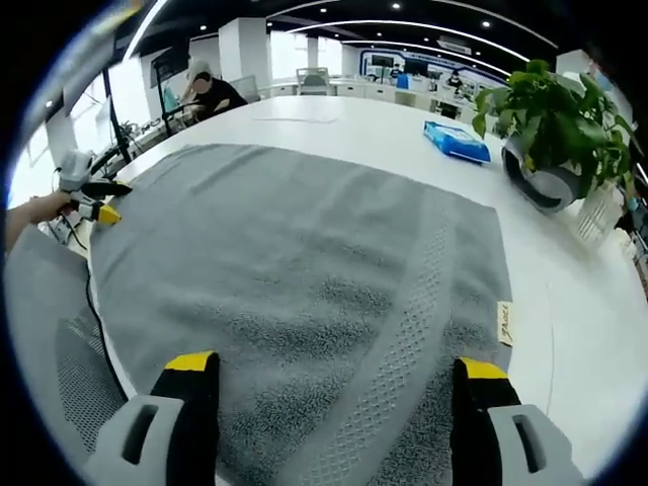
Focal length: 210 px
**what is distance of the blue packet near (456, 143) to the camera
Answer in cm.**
31.4 cm

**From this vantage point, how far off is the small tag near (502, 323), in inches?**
4.7 in

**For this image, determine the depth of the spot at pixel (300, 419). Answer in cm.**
8.7 cm

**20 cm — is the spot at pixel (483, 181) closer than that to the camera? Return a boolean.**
false

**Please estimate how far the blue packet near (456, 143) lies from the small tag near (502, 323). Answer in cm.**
34.7 cm

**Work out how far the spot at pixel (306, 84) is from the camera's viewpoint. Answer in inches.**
84.2 in

